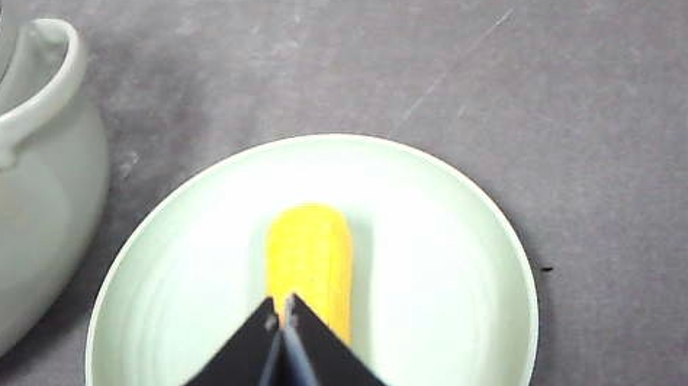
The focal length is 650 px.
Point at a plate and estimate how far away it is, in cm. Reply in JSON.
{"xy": [446, 277], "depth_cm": 30.5}
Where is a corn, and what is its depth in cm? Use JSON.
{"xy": [311, 254], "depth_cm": 28.7}
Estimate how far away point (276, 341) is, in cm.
10.9
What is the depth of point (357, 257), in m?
0.32
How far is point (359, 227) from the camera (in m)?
0.33
